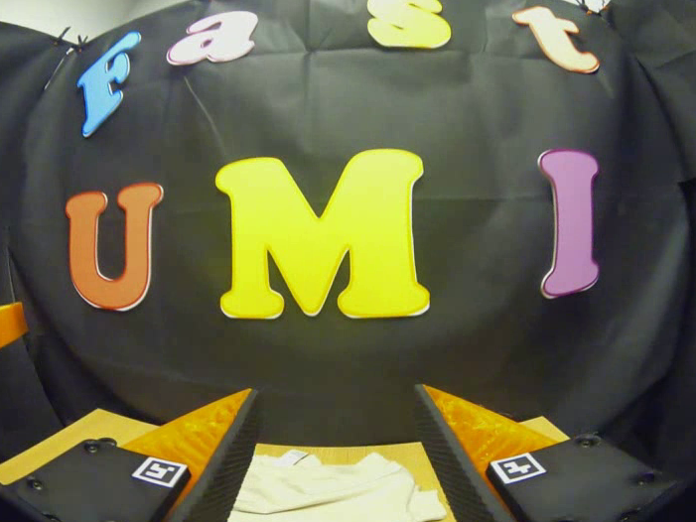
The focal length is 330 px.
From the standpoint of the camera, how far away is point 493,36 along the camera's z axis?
1.693 ft

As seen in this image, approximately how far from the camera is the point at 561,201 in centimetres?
49.3

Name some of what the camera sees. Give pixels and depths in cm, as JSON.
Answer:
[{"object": "black booth wall", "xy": [316, 361], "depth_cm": 53.6}]

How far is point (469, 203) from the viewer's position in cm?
50.8

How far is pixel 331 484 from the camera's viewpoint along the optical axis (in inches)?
17.02

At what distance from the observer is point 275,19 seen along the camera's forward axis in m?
0.540

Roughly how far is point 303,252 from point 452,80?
48.8cm

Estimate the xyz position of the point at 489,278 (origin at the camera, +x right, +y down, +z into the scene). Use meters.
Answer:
(0.245, 0.035, 0.509)

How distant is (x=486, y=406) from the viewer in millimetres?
543

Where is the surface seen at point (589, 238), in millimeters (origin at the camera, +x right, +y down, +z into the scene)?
(477, -44, 494)

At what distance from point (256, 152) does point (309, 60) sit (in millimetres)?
266

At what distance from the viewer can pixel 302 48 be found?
1.772 feet

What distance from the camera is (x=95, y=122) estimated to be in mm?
544

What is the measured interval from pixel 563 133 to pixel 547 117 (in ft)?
0.162

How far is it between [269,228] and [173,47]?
61.7cm
